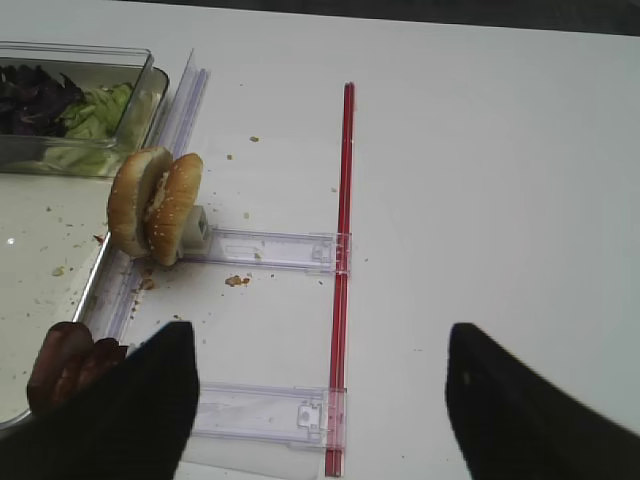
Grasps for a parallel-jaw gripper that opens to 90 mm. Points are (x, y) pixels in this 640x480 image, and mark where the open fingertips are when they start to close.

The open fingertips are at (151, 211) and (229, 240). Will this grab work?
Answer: No

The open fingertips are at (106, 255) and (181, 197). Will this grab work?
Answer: No

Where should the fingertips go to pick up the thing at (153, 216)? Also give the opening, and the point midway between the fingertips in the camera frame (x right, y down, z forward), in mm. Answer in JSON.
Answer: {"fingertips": [[97, 224], [213, 171]], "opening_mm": 90, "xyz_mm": [-120, -20, 357]}

